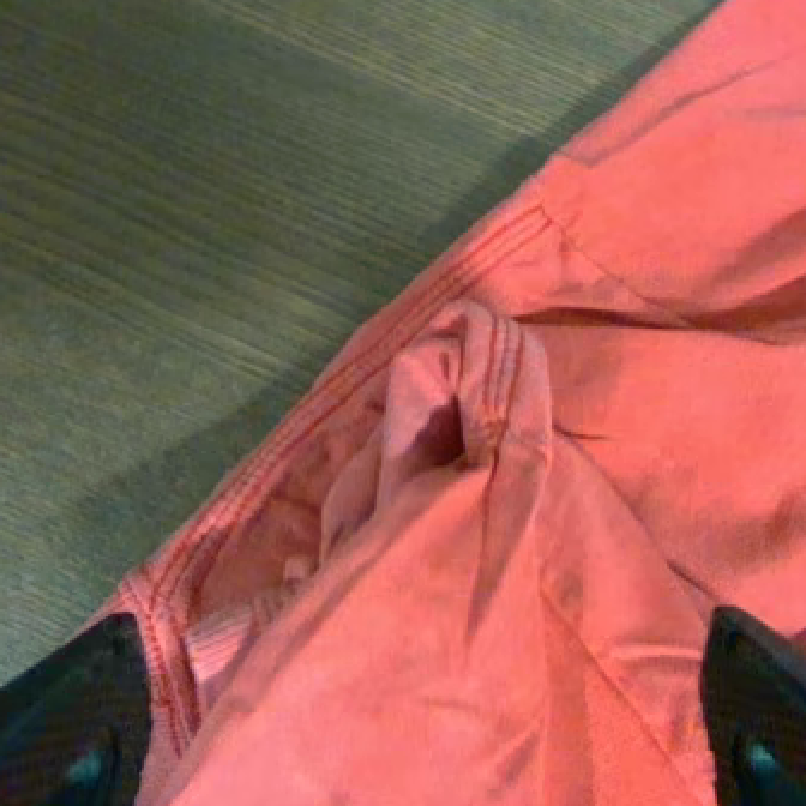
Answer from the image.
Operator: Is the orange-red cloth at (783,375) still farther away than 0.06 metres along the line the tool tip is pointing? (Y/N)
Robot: Y.
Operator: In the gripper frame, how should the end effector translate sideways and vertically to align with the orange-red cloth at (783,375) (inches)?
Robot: 4.1 to the right and 1.1 down
